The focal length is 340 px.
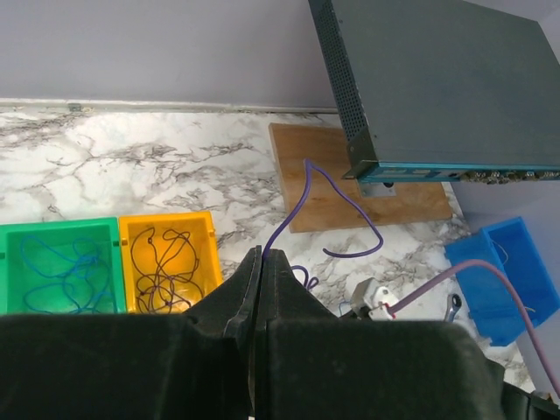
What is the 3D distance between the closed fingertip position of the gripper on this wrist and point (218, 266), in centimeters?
32.7

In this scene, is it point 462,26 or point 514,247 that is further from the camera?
point 514,247

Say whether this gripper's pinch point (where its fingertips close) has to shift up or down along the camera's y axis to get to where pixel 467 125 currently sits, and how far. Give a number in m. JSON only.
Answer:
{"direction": "up", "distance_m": 0.127}

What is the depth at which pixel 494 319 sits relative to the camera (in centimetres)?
69.9

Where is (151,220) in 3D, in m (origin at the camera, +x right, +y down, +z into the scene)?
(-0.168, 0.008, 0.441)

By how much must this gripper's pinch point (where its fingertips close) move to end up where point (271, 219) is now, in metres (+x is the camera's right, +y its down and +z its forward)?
(-0.013, -0.010, 0.463)

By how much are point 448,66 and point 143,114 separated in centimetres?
47.0

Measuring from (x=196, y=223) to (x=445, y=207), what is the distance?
61.2cm

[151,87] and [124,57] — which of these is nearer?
[124,57]

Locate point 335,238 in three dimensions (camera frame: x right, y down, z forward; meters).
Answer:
(0.102, 0.046, 0.659)

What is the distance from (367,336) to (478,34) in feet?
2.015

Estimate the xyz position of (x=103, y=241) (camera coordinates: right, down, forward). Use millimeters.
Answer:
(-246, 37, 469)

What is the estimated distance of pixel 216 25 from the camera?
0.479 meters

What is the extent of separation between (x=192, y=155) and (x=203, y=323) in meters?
0.548

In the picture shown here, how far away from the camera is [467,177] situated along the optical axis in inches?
16.37

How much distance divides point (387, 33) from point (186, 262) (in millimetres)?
415

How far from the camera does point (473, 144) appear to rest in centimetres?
40.7

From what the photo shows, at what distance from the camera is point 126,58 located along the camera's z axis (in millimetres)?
490

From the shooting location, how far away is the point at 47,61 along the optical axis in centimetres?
45.8

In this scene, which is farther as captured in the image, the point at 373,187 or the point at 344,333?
the point at 373,187

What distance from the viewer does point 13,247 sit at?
0.384 metres

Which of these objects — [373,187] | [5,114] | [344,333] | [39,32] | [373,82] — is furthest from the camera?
[373,187]

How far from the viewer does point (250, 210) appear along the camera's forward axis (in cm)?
59.9

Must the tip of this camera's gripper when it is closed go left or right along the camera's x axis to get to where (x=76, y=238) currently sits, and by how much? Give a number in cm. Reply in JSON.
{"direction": "left", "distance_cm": 25.7}

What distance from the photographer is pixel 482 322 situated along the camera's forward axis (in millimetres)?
725

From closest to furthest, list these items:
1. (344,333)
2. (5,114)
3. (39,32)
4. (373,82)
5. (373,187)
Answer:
(344,333) → (373,82) → (39,32) → (5,114) → (373,187)
